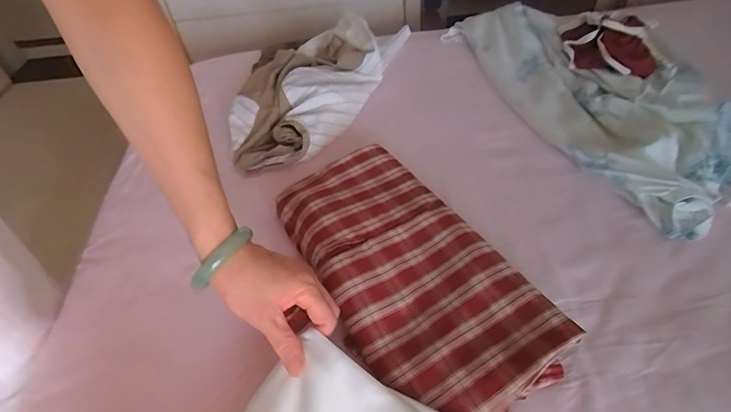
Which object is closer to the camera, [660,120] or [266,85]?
[660,120]

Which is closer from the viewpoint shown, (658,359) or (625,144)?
(658,359)

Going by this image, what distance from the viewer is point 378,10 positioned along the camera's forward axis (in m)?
1.250

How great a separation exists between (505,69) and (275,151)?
17.27 inches

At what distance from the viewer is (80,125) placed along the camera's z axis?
77.21 inches

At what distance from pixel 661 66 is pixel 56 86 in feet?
7.452

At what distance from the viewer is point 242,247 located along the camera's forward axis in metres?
0.355

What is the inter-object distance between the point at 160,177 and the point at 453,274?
282 mm

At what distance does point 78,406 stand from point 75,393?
14 mm

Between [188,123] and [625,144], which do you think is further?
[625,144]

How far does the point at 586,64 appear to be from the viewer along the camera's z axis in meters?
0.736

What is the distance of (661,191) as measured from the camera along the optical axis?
486mm

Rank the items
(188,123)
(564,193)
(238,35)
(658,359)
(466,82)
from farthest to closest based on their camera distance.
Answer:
(238,35)
(466,82)
(564,193)
(658,359)
(188,123)

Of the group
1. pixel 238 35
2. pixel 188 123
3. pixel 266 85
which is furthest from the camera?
pixel 238 35

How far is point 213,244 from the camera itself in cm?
34.2

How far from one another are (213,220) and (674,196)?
20.06 inches

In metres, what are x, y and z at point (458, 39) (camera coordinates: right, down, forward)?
(0.190, -0.336, 0.848)

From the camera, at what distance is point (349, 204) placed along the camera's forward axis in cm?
50.3

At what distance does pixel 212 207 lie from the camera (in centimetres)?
34.1

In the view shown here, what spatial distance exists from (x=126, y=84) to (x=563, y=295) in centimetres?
44.3

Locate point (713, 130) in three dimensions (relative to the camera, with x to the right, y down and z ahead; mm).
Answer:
(456, -99, 529)

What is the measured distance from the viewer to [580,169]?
22.04 inches

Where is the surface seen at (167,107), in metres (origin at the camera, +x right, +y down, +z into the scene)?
(-0.151, -0.075, 0.328)
